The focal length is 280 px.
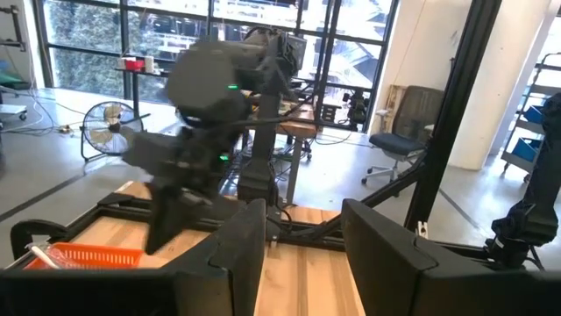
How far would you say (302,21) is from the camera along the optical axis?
3.792 metres

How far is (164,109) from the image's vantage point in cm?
425.4

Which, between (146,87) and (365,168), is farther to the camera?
(146,87)

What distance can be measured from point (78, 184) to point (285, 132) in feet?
6.503

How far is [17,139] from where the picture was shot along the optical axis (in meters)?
3.266

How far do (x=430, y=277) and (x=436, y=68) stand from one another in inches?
164.76

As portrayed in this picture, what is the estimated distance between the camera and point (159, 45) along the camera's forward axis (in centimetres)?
415.2

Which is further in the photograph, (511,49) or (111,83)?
(111,83)

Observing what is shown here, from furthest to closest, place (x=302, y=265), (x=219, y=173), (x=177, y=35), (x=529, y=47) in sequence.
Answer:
(x=177, y=35), (x=529, y=47), (x=302, y=265), (x=219, y=173)

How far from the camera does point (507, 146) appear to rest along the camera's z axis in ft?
12.700

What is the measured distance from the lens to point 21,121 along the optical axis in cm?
351.6

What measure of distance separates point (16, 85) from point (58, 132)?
104.4 cm

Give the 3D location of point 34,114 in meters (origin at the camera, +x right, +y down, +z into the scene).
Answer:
(-3.308, -0.616, 3.748)

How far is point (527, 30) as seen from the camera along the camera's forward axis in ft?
10.988

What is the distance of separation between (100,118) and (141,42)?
5.673ft

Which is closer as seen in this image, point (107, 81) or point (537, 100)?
point (537, 100)

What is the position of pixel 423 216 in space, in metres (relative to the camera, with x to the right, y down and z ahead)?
(0.311, 0.122, 0.620)

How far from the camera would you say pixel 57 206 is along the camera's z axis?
85.32 inches

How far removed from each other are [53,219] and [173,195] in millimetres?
2341

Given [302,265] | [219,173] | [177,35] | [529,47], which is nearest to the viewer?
[219,173]

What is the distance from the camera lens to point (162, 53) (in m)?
4.168

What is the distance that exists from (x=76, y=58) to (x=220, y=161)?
5303 mm

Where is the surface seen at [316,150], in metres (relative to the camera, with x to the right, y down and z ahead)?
(0.505, -0.149, 4.166)
